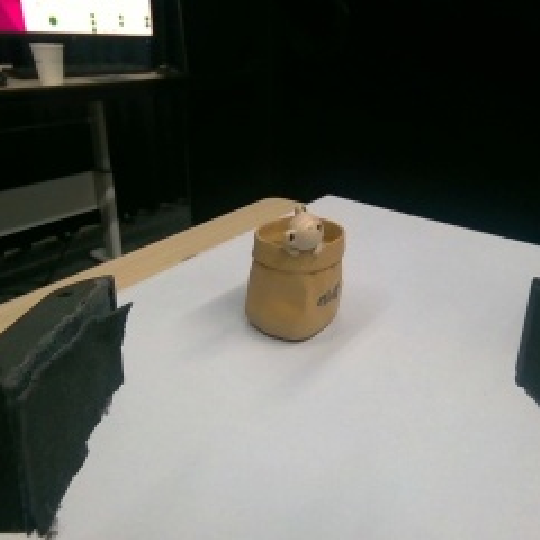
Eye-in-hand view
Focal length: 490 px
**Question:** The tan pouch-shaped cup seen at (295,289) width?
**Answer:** Roughly 7 cm

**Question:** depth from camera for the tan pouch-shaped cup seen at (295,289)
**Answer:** Roughly 37 cm

